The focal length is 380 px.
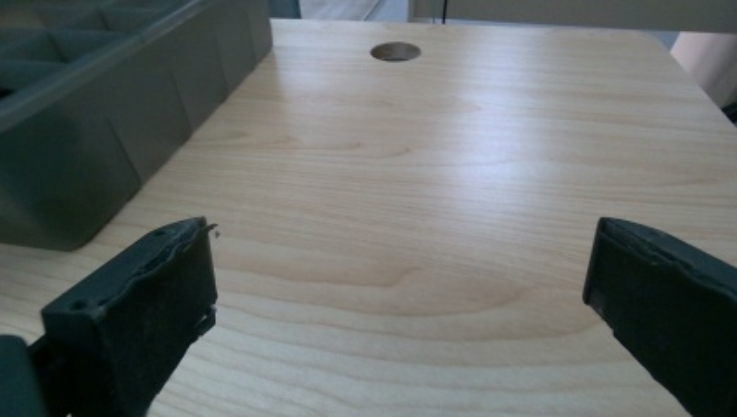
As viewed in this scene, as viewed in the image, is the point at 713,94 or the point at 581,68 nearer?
the point at 581,68

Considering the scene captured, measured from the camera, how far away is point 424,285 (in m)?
0.174

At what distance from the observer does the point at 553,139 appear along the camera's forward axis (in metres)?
0.252

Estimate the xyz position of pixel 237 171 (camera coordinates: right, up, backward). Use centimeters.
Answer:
(-8.2, 2.4, -23.9)

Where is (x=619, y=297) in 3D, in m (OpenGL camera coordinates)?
(0.053, -0.019, -0.078)

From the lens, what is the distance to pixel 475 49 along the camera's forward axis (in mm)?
363

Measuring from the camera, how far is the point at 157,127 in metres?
0.233

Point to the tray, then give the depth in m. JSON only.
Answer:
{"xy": [94, 131], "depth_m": 0.188}

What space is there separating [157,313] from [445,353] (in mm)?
115

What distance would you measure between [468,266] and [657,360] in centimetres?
11.0

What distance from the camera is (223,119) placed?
285 millimetres

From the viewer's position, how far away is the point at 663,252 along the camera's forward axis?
0.227ft

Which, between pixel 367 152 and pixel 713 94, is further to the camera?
pixel 713 94

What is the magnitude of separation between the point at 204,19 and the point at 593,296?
0.280 metres

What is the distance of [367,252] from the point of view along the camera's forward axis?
189 mm

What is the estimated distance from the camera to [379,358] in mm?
151

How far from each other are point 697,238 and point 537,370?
0.119 meters
